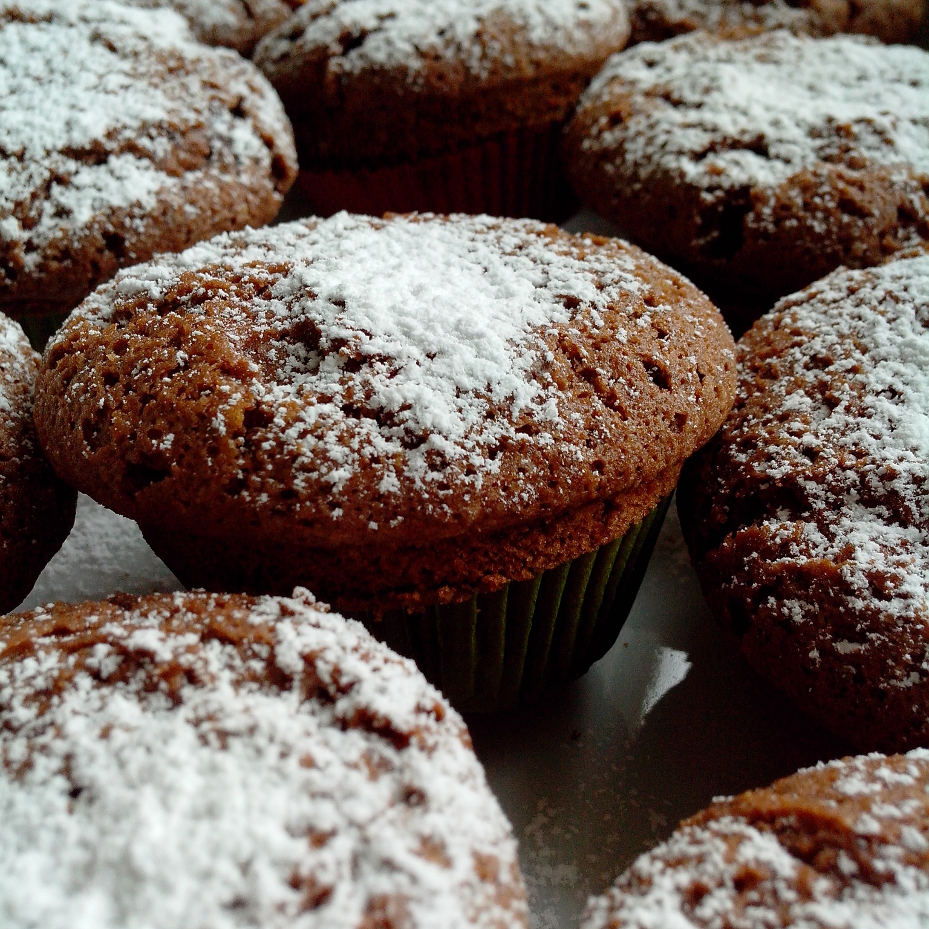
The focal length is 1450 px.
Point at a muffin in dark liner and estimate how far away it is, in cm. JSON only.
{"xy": [398, 426], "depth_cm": 14.3}
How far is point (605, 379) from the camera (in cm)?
15.0
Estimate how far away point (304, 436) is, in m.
0.143
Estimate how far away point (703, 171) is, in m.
0.194
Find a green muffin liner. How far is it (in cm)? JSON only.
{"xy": [527, 625], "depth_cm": 16.2}
